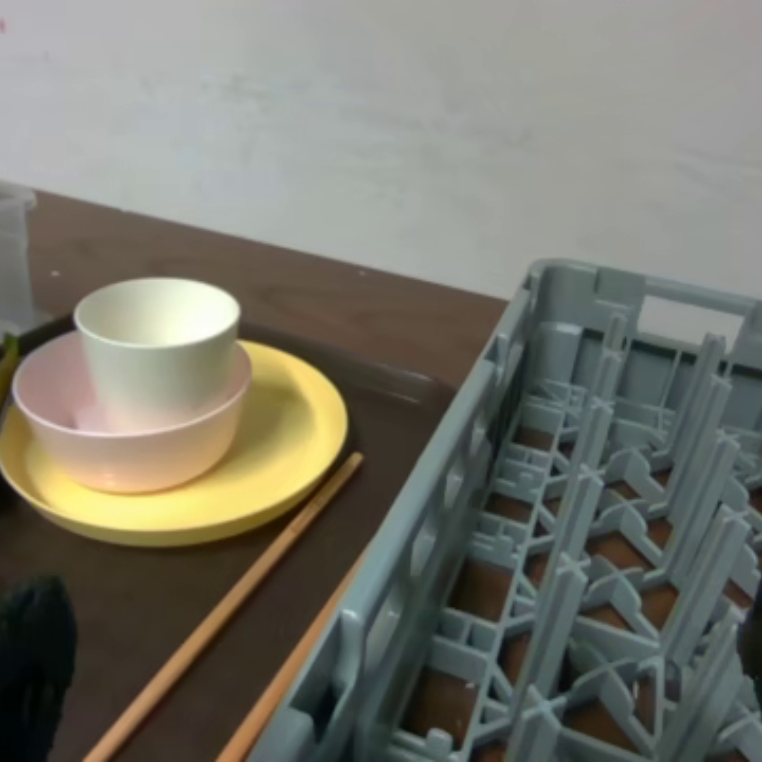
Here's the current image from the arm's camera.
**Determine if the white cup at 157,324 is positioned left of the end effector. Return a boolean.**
True

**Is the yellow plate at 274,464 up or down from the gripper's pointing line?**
down

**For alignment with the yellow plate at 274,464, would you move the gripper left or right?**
left

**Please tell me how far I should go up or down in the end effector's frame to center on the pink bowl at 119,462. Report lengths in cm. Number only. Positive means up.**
-10.0

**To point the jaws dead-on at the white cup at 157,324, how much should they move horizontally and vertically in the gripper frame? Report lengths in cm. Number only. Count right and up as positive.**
-12.6, -5.1

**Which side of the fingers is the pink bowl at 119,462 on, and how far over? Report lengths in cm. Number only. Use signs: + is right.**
-13.3

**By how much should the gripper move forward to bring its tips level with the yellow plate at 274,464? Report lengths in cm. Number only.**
25.1

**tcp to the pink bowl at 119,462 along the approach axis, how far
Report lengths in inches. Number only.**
8.1

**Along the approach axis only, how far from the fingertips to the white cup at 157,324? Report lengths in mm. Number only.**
261

